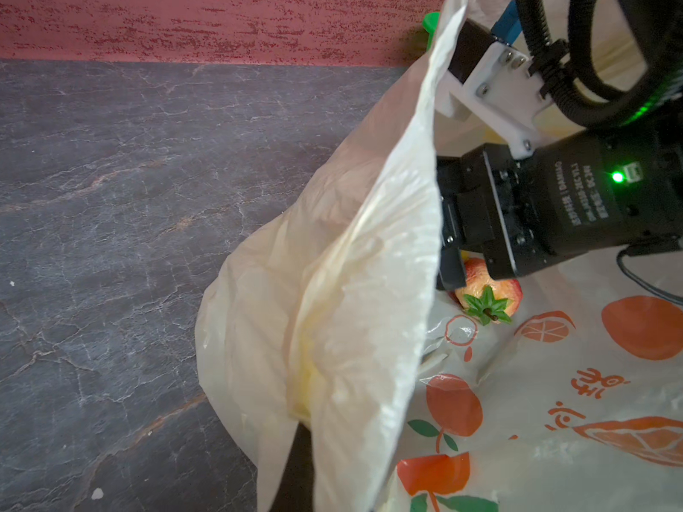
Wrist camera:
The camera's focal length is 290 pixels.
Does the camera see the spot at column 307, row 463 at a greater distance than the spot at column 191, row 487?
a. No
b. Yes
a.
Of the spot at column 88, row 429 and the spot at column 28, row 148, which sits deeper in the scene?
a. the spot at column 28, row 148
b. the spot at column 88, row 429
a.
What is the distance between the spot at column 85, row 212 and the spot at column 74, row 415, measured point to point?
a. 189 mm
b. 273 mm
a.
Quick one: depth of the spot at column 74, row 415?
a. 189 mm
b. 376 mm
a.
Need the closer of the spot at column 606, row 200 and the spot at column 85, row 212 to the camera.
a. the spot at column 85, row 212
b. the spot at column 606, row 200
b.
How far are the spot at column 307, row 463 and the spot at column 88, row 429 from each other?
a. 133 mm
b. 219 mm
b.
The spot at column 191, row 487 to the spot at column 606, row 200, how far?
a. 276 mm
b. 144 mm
a.
